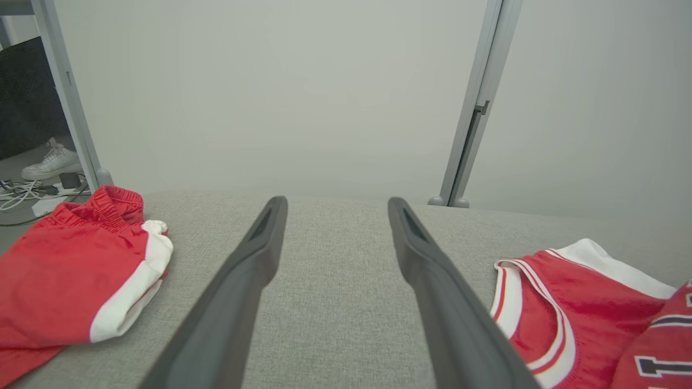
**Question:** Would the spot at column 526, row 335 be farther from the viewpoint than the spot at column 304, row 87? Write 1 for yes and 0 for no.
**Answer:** 0

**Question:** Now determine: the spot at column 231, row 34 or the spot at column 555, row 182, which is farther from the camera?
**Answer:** the spot at column 555, row 182

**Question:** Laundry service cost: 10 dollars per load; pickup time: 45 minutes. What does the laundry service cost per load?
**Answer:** The laundry service costs 10 dollars per load.

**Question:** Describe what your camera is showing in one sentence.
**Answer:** Two grey gripper fingers reach over a grey textured surface with red and white clothing on the left and right, in front of pale panels with metal frames.

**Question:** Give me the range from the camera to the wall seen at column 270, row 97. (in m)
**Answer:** The camera is 0.642 m from the wall seen at column 270, row 97.

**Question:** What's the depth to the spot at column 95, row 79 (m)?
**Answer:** 0.644 m or so.

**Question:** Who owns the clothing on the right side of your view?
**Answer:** Can't tell from the photo.

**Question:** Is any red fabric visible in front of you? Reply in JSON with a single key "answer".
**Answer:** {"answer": "yes"}

